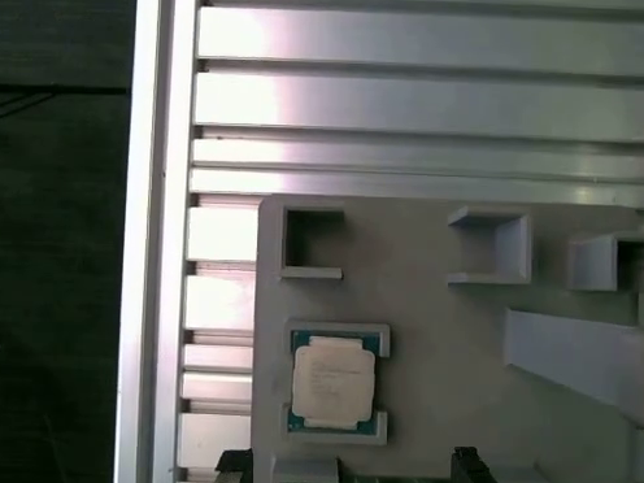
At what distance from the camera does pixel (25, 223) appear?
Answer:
Pixel (25, 223) sits about 116.3 cm away.
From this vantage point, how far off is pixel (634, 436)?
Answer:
It's 28.8 cm away.
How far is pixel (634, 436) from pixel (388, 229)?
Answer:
I'd say 18.4 cm.
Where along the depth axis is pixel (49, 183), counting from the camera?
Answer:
It's roughly 117.2 cm from the lens.
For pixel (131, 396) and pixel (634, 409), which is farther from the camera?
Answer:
That's pixel (131, 396).
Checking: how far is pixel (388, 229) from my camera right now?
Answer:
About 29.4 cm.
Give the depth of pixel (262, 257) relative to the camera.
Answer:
Roughly 29.4 cm.
